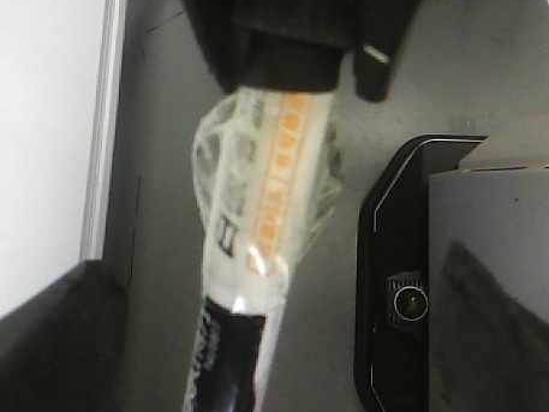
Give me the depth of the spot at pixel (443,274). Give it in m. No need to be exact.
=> Maybe 0.12 meters.
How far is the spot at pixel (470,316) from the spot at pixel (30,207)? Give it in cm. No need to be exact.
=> Somewhere around 32 centimeters.
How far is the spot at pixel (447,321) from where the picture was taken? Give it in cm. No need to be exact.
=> Around 11 centimeters.
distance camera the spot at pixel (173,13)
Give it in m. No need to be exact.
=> 1.11 meters.
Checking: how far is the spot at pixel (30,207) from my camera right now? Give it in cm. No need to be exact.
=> It's roughly 37 centimeters from the lens.
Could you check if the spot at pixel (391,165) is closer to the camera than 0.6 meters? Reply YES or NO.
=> NO.
